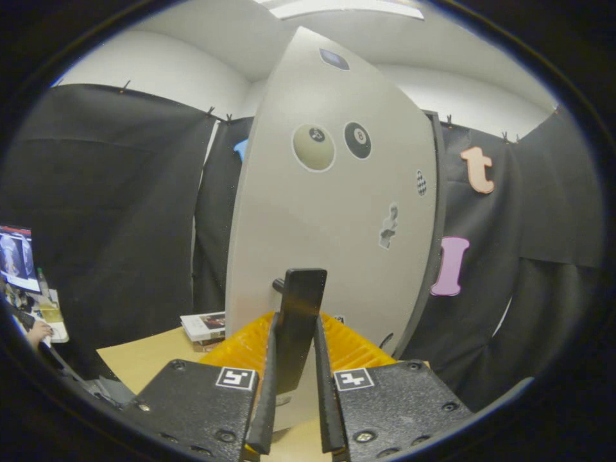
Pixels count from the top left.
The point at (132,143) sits 712 millimeters from the camera.
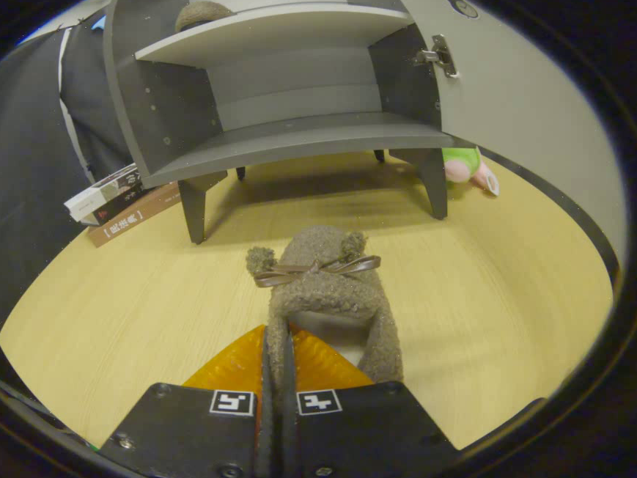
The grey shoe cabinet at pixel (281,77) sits 371 millimeters from the camera.
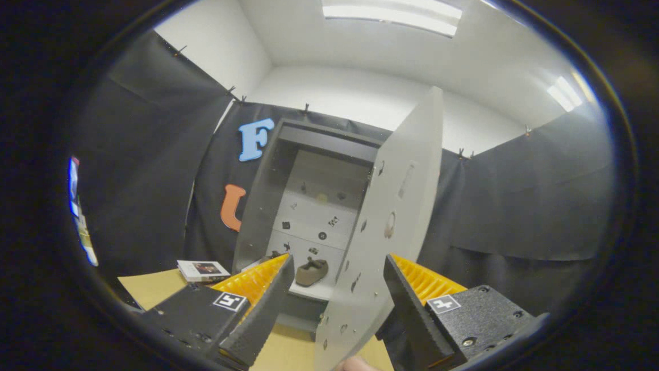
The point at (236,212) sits 1046 millimeters from the camera.
